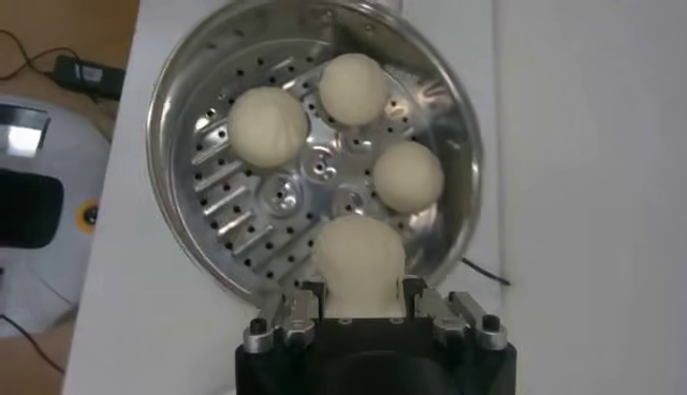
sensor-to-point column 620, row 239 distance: 26.6in
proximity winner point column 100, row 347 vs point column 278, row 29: Point column 278, row 29
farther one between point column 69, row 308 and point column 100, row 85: Point column 100, row 85
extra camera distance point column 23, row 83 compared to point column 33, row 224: 9.5in
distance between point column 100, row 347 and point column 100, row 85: 37.7in
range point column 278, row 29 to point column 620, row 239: 28.4in
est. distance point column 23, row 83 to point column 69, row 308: 27.6in
